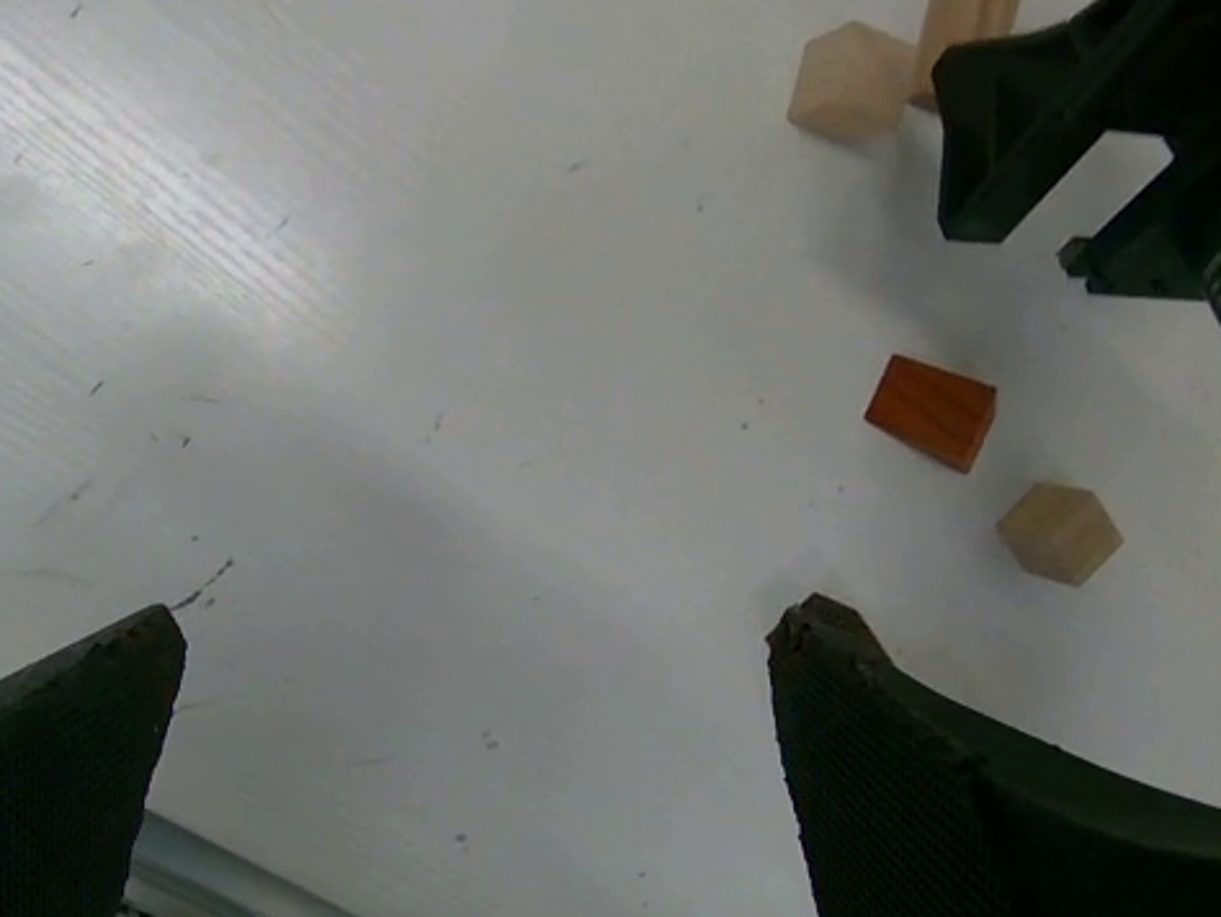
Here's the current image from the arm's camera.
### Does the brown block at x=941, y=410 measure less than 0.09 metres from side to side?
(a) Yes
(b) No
a

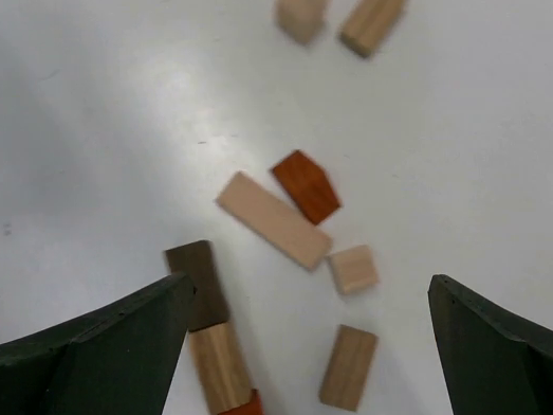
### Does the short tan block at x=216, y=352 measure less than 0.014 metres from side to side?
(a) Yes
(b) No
b

